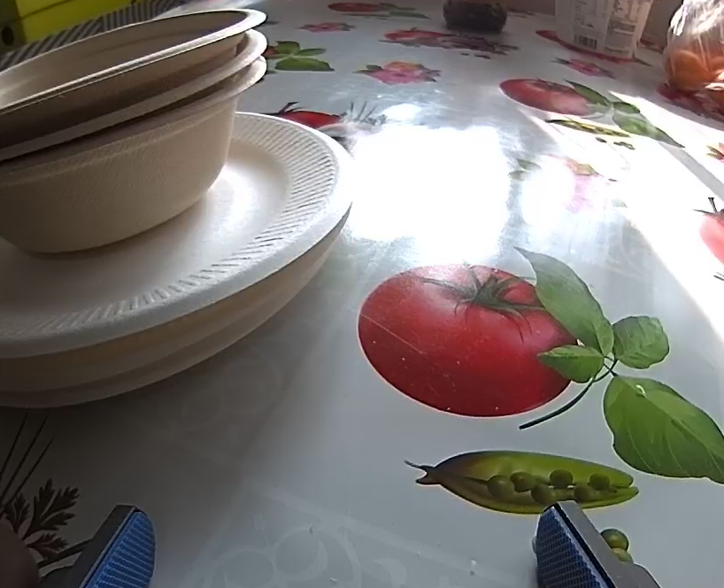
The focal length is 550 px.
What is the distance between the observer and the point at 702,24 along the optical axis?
1.221 feet

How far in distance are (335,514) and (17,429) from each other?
99mm

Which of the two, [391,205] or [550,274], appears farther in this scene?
[391,205]

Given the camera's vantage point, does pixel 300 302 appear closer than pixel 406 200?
Yes

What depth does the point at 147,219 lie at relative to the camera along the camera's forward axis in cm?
16.6

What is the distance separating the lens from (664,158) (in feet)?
0.923

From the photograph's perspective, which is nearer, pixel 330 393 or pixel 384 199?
pixel 330 393

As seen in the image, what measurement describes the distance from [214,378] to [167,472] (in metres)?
0.033

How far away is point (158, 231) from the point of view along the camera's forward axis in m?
0.179

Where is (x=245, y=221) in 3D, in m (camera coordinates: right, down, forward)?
(-0.040, -0.025, 0.184)

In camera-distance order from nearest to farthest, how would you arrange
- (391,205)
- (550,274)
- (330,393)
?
(330,393) → (550,274) → (391,205)

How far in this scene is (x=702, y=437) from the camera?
0.440 ft

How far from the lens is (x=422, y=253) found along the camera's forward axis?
197 millimetres

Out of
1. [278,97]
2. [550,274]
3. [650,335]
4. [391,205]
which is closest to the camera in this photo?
[650,335]

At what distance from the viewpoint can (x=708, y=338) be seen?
167 mm

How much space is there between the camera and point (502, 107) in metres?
0.321

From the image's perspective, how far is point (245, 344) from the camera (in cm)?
16.0

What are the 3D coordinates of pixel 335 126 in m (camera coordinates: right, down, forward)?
(-0.014, -0.092, 0.288)

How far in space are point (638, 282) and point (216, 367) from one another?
15.4 cm

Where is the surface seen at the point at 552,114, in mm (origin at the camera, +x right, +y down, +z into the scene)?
(120, -116, 319)

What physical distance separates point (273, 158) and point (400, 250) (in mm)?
65

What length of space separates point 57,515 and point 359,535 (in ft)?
0.254

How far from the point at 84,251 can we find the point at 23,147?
5.8cm
